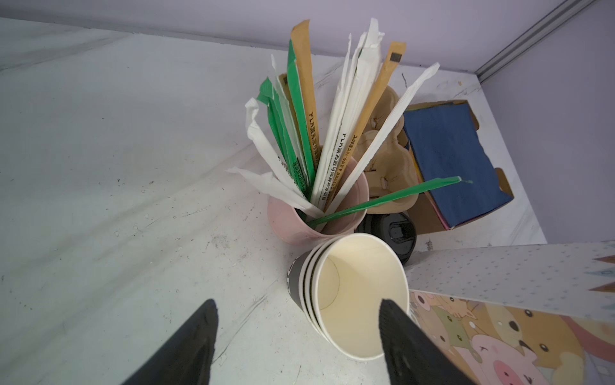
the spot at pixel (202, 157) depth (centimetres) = 30.6
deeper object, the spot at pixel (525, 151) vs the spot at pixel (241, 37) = spot at pixel (525, 151)
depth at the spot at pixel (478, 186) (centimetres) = 39.4
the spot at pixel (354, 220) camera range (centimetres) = 23.3
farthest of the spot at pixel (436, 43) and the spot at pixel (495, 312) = spot at pixel (436, 43)
